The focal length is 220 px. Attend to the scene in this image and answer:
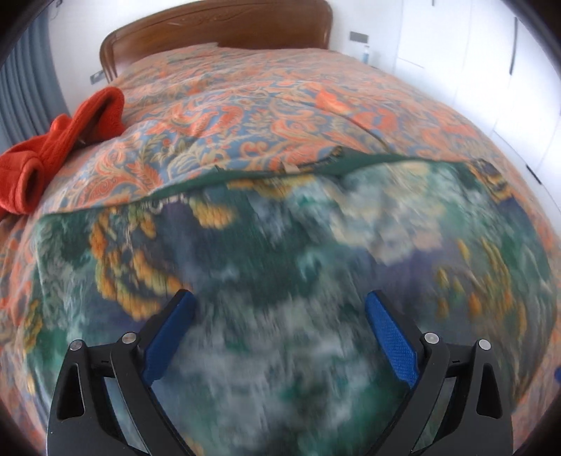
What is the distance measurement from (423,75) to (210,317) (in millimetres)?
2201

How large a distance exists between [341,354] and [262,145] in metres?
0.26

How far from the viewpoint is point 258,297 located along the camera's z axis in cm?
10.8

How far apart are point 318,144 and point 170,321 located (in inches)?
10.91

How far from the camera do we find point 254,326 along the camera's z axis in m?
0.10

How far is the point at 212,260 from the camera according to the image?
117mm

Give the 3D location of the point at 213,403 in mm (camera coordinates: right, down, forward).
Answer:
(-32, 82, 77)

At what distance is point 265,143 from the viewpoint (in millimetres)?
279

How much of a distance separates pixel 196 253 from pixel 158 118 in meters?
0.38

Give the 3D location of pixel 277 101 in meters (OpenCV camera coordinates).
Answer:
(-0.004, -0.249, 0.352)

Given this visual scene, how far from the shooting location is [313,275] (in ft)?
0.37

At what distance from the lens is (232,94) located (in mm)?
372

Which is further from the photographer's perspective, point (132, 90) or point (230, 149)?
point (132, 90)

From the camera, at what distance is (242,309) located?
105 mm

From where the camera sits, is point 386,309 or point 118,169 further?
point 118,169

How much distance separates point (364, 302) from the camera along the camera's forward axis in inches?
4.15

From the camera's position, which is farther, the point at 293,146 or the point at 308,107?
the point at 308,107
